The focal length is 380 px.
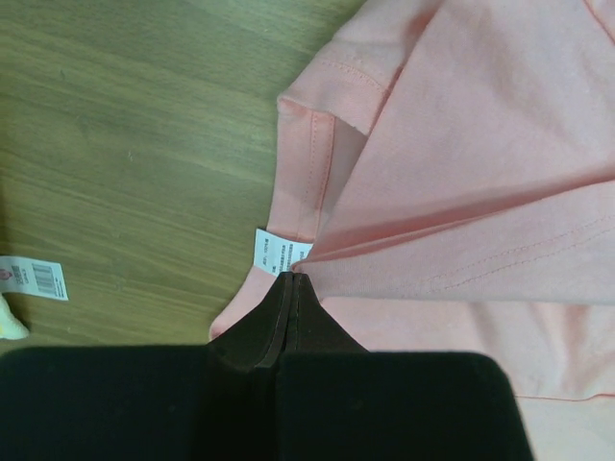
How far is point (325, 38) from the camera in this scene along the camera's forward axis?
0.546ft

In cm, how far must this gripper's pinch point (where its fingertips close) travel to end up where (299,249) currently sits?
6.8

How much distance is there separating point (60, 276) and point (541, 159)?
288 millimetres

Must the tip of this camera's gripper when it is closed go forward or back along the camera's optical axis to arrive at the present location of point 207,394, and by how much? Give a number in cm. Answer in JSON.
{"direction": "back", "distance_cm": 11.1}

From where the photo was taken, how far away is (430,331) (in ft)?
0.784

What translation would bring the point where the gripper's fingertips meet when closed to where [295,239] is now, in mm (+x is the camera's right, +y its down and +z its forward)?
(-2, -16, 65)

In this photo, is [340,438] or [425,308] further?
[425,308]

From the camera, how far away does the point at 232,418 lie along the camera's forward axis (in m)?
0.049

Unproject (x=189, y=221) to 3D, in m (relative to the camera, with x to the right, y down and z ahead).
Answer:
(-0.069, -0.008, 0.215)

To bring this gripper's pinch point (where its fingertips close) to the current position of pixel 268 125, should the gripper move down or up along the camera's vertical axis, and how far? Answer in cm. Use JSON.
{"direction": "up", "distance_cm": 7.3}

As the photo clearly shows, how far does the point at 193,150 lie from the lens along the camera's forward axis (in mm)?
195

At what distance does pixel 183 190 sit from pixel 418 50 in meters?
0.137

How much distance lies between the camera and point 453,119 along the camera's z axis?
0.176 meters

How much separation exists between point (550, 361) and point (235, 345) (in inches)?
9.52

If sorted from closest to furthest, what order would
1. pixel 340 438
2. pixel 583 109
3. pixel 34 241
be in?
pixel 340 438, pixel 583 109, pixel 34 241

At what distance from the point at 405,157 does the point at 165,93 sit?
0.121m

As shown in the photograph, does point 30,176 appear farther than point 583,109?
Yes

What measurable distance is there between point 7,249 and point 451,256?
0.871 ft

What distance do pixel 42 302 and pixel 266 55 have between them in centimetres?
22.2

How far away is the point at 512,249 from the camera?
189 millimetres

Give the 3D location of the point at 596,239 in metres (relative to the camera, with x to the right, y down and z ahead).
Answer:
(0.145, 0.002, 0.188)

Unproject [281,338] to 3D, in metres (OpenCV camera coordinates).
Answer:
(-0.006, 0.023, 0.084)

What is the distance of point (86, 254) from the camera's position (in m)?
0.232

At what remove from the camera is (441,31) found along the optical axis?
0.524ft

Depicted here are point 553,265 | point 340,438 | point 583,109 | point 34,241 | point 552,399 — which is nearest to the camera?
point 340,438

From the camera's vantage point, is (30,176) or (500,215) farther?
(30,176)

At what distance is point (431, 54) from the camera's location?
16.4 centimetres
